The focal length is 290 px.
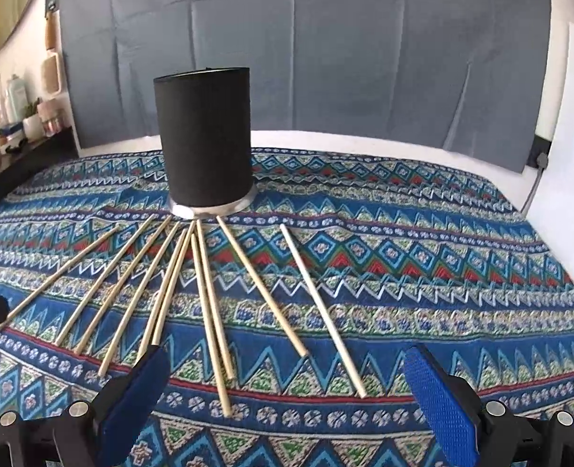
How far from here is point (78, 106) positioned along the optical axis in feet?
1.864

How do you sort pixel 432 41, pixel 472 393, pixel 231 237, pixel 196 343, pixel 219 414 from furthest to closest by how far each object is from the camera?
1. pixel 432 41
2. pixel 231 237
3. pixel 196 343
4. pixel 219 414
5. pixel 472 393

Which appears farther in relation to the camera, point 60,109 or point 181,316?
point 60,109

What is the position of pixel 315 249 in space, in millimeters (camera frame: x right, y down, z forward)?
(28, 15, 287)

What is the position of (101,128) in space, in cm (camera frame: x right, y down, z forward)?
(-47.2, -28.6, 60.9)

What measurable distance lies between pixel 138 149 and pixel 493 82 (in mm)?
845

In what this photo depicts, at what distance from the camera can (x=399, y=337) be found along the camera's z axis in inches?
7.89

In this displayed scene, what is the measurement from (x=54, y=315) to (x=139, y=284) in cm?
9.6

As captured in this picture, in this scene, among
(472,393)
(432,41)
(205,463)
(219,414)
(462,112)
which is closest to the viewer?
(472,393)

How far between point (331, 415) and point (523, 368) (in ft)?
0.581

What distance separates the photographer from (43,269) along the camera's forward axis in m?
0.248

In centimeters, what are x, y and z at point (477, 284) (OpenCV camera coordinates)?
(19.6, 4.7, 25.0)

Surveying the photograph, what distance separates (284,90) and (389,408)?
0.568 m

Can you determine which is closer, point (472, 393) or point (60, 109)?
point (472, 393)

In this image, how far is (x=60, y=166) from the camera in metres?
0.501

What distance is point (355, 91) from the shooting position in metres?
0.533

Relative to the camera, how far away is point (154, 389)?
0.284 feet

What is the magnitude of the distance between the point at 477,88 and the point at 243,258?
61.0 cm

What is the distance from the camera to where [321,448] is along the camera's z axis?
0.134m

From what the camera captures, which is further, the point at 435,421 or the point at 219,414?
the point at 219,414

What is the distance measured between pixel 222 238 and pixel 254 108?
0.388 metres

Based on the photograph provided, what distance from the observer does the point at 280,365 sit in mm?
182

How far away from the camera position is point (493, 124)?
20.27 inches
